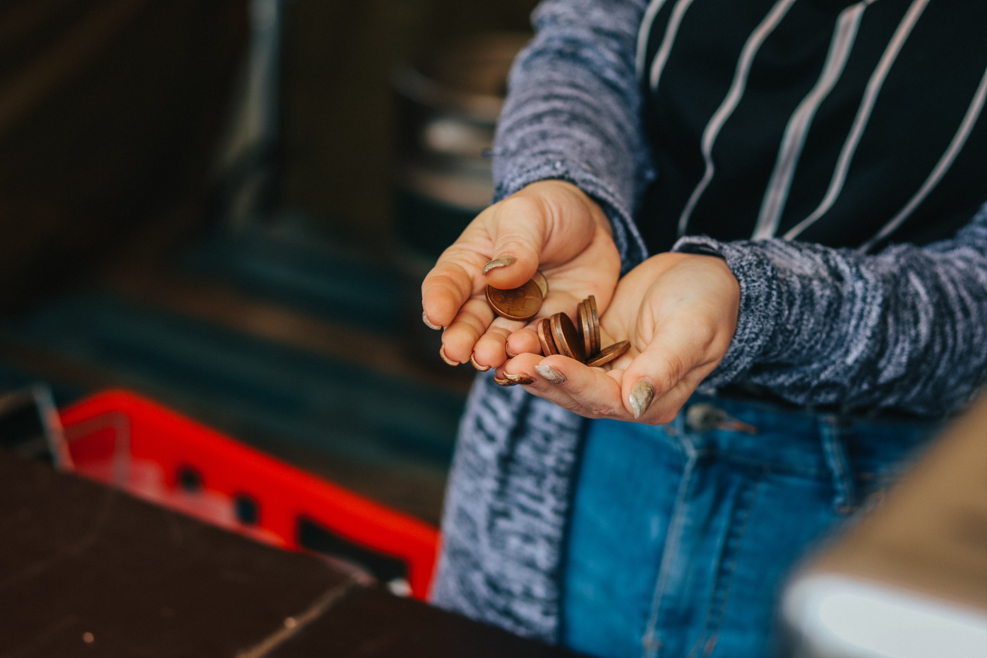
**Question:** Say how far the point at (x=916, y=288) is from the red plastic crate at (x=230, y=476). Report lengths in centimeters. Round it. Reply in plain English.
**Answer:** A string stretched from the point at (x=916, y=288) to the red plastic crate at (x=230, y=476) would measure 68 cm.

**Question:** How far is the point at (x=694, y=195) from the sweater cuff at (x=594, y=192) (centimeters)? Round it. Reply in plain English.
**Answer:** A string stretched from the point at (x=694, y=195) to the sweater cuff at (x=594, y=192) would measure 11 cm.

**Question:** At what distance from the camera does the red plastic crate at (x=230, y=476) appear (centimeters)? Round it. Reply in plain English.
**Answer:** The red plastic crate at (x=230, y=476) lies at roughly 116 cm from the camera.

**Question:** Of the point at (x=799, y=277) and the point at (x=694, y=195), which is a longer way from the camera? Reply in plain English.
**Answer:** As for the point at (x=799, y=277) and the point at (x=694, y=195), the farther away is the point at (x=694, y=195).

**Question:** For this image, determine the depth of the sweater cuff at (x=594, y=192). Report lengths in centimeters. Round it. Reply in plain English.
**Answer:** The sweater cuff at (x=594, y=192) appears at a camera distance of 71 cm.

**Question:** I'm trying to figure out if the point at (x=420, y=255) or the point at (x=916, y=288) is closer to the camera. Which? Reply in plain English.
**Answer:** Measured from the camera, the closer of the point at (x=420, y=255) and the point at (x=916, y=288) is the point at (x=916, y=288).

